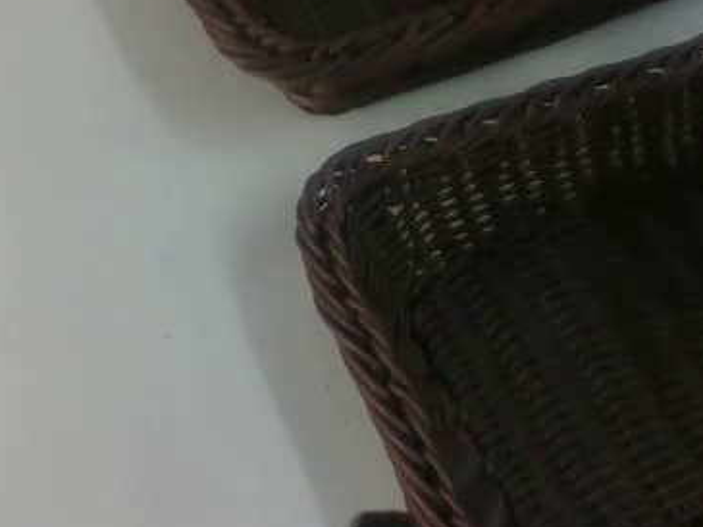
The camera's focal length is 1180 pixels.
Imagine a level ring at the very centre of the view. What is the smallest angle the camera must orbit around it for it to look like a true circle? 29°
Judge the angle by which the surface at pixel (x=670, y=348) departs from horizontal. 1°
